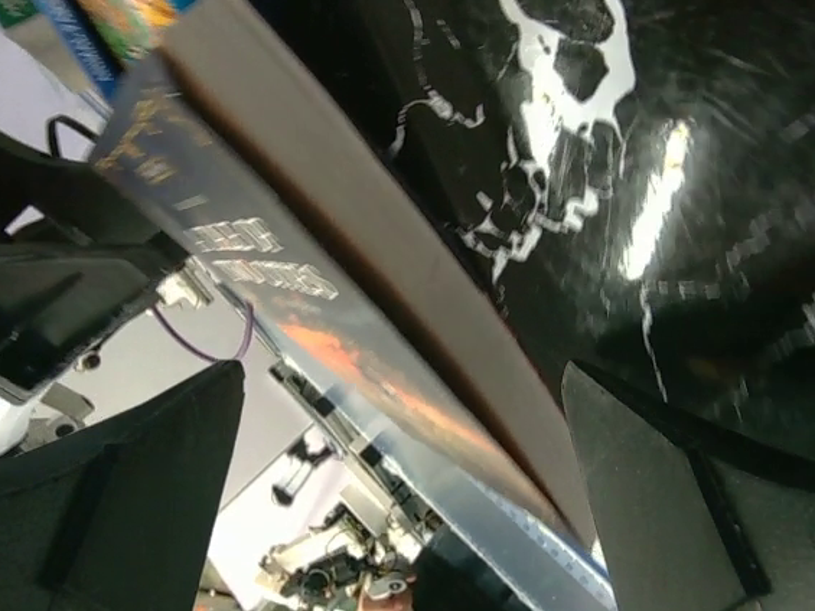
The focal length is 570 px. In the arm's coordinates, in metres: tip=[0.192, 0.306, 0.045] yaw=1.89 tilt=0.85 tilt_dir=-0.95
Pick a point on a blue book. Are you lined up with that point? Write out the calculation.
Blue book: pixel (64, 18)
Going straight down, the gripper lands at: (450, 326)
Offset right in the picture ≈ -0.184 m
Offset up in the picture ≈ 0.006 m
Picture right, in the arm's axes = (cos(yaw), sin(yaw)) = (cos(1.89), sin(1.89)) = (-0.314, 0.949)
Picture up, in the arm's axes = (-sin(yaw), cos(yaw)) = (-0.949, -0.314)
Move = offset right × picture right + offset up × picture up = -0.184 × (-0.314, 0.949) + 0.006 × (-0.949, -0.314) = (0.052, -0.176) m
Goal = tip + move = (0.192, 0.306) + (0.052, -0.176) = (0.244, 0.130) m
Distance to move = √(0.052² + (-0.176)²) = 0.184 m
Lined up (within 0.02 m)? 0.184 ≥ 0.02, so no
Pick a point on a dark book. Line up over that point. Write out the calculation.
Dark book: pixel (224, 139)
Going straight down, the gripper lands at: (450, 326)
Offset right in the picture ≈ -0.055 m
Offset up in the picture ≈ 0.045 m
Picture right, in the arm's axes = (cos(yaw), sin(yaw)) = (cos(1.89), sin(1.89)) = (-0.314, 0.949)
Picture up, in the arm's axes = (-sin(yaw), cos(yaw)) = (-0.949, -0.314)
Move = offset right × picture right + offset up × picture up = -0.055 × (-0.314, 0.949) + 0.045 × (-0.949, -0.314) = (-0.025, -0.066) m
Goal = tip + move = (0.192, 0.306) + (-0.025, -0.066) = (0.167, 0.240) m
Distance to move = √((-0.025)² + (-0.066)²) = 0.071 m
Lined up before the move (within 0.02 m)? 0.071 ≥ 0.02, so no
